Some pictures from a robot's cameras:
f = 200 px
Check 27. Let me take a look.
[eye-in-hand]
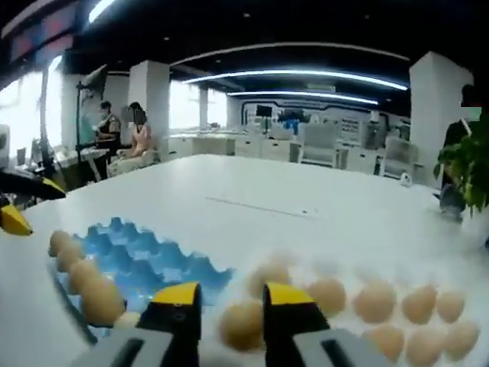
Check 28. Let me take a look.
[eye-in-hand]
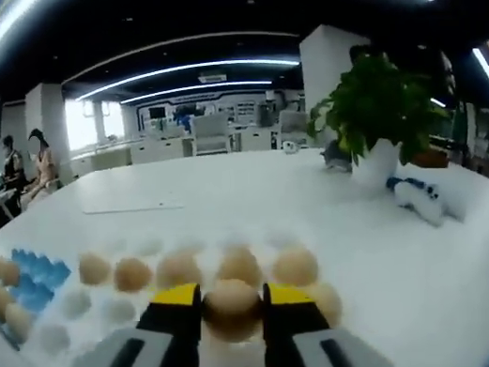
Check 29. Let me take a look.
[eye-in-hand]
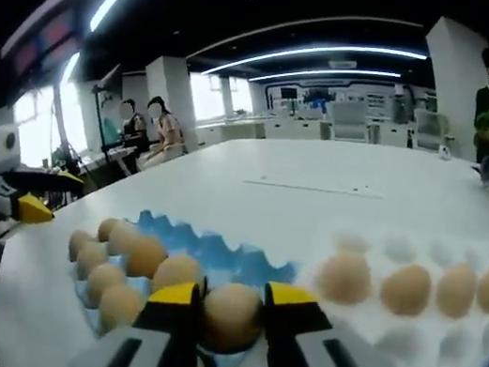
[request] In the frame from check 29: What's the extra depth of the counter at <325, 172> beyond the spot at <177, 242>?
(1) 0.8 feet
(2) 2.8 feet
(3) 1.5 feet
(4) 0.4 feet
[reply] 1
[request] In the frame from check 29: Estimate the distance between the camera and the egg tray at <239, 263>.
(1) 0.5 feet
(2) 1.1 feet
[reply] 1
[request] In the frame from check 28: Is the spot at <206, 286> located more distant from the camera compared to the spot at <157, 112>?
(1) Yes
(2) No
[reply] 2
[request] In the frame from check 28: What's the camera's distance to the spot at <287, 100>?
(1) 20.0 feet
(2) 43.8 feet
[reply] 1
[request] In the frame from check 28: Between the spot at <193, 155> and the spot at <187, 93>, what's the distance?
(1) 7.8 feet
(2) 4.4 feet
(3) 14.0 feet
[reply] 3
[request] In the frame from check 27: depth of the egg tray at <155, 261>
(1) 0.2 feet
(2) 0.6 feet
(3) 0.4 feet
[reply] 2
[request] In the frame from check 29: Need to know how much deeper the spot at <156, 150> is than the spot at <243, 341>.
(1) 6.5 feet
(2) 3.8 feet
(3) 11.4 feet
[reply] 1
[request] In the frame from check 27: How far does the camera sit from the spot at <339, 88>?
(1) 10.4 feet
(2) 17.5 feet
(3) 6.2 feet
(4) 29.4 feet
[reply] 2
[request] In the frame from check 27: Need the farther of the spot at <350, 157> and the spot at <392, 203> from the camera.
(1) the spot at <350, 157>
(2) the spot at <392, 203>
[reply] 1
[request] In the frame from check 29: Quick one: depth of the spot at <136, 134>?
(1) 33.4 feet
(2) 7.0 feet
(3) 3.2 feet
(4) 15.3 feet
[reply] 2
